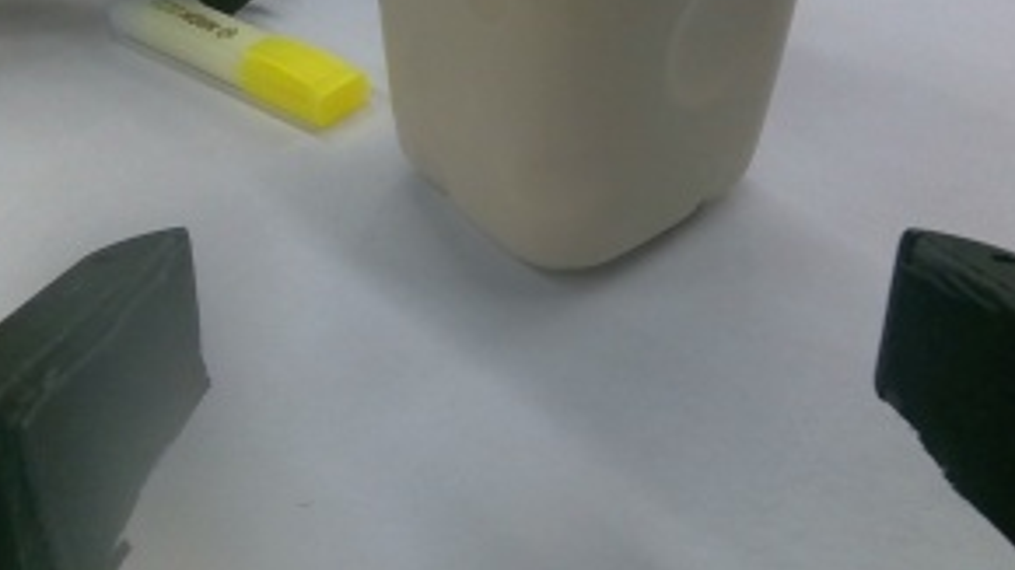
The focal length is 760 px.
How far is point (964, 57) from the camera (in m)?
0.263
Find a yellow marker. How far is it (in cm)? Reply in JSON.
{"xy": [302, 78], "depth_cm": 24.1}
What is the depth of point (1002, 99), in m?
0.242
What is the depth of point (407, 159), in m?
0.213
